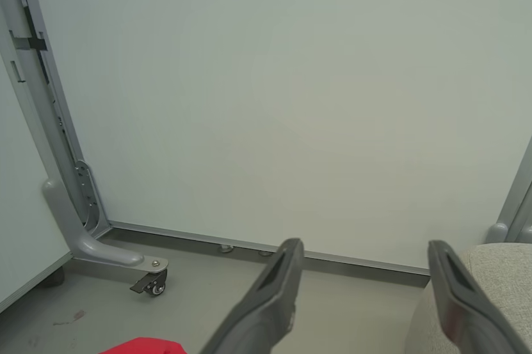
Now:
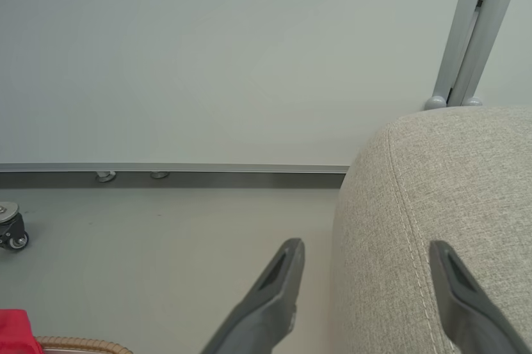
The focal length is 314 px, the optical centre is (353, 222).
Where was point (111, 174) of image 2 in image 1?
[230, 247]
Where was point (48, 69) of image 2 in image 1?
[220, 173]
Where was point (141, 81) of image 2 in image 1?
[279, 189]
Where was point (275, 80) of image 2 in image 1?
[374, 198]
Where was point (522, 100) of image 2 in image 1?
out of view
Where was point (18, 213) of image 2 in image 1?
[166, 268]
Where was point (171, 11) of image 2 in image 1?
[314, 149]
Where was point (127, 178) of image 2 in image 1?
[239, 252]
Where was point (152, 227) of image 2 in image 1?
hidden
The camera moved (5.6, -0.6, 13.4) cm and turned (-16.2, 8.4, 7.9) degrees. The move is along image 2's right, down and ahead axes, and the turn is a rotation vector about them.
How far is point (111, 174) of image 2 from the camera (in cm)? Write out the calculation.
In image 1: (230, 247)
Lens distortion: too large to triangulate
Depth ≈ 66.5 cm
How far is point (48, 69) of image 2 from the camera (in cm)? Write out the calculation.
In image 1: (220, 173)
Lens distortion: too large to triangulate
Depth ≈ 46.0 cm
